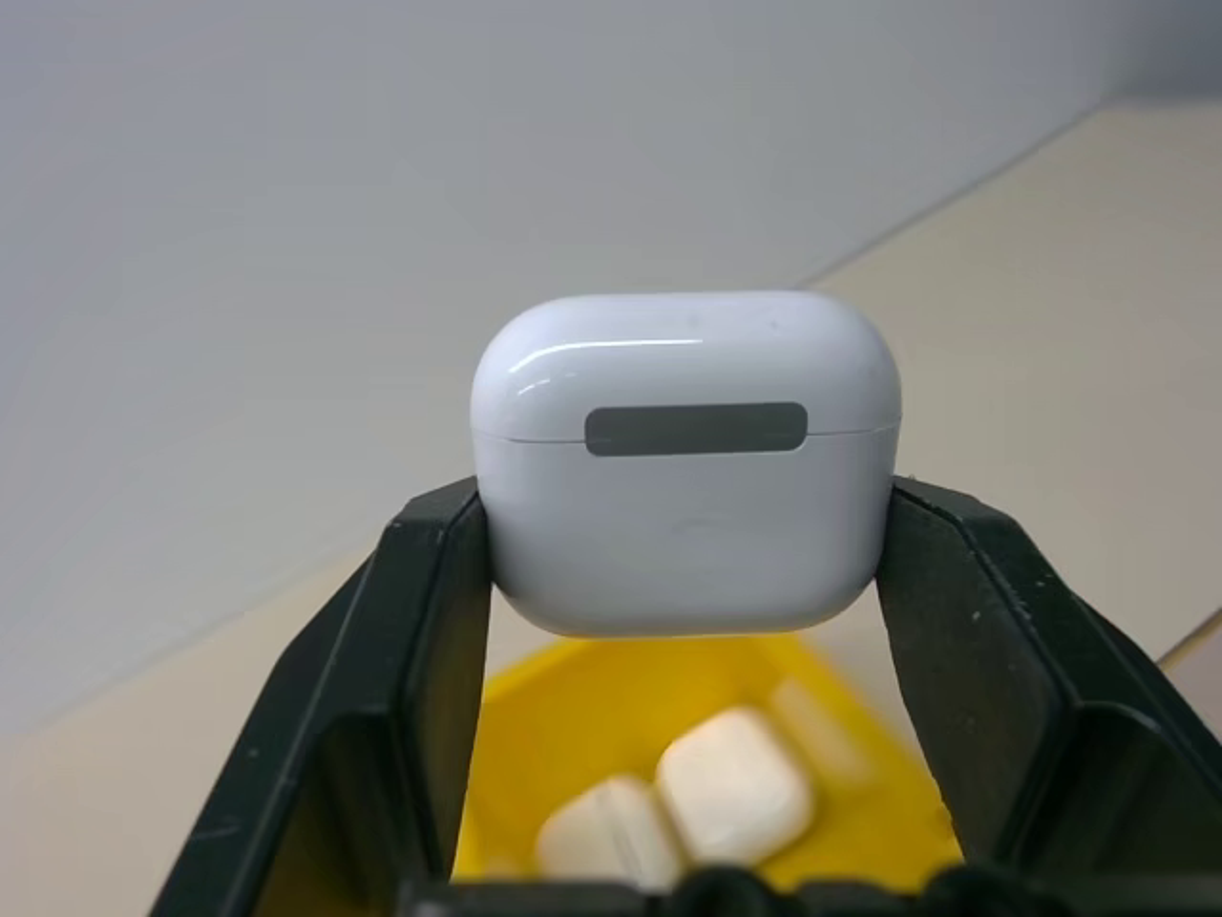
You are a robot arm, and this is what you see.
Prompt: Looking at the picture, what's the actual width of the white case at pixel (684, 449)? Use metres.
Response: Approximately 0.05 metres.

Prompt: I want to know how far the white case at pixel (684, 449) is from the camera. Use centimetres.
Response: Approximately 8 centimetres.

